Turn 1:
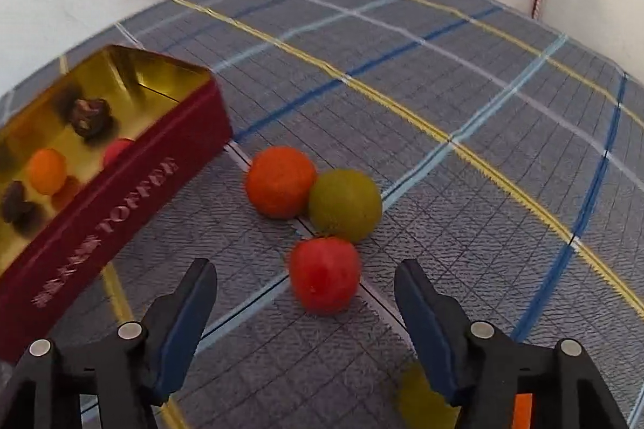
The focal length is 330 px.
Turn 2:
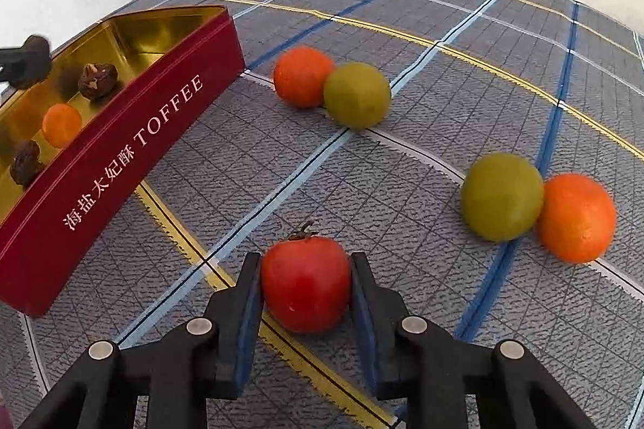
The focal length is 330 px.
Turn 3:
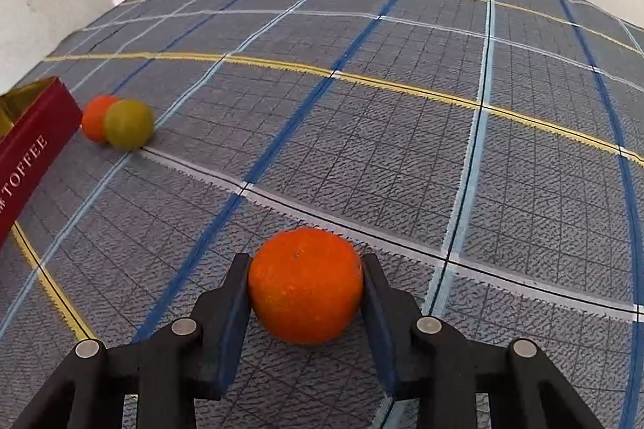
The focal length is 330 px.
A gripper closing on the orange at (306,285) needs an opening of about 0.036 m.
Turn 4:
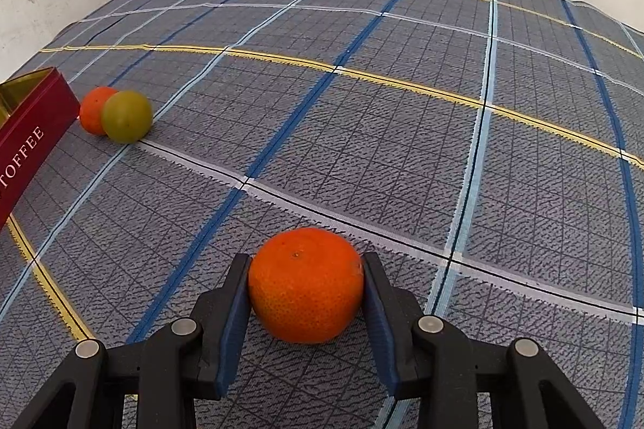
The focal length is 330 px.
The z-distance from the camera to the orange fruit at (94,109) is 0.201 m.
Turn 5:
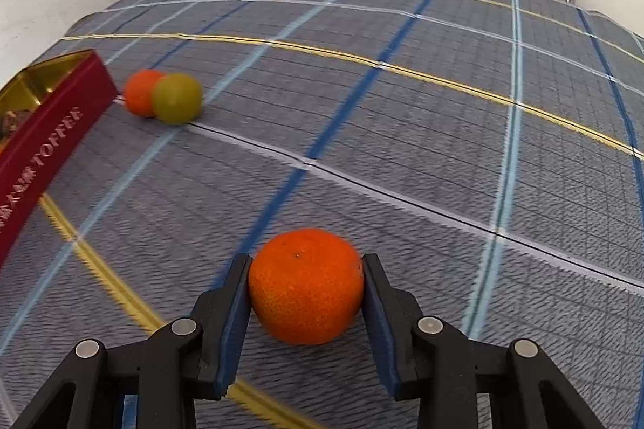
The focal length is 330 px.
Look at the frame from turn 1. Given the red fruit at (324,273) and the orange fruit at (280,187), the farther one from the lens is the orange fruit.
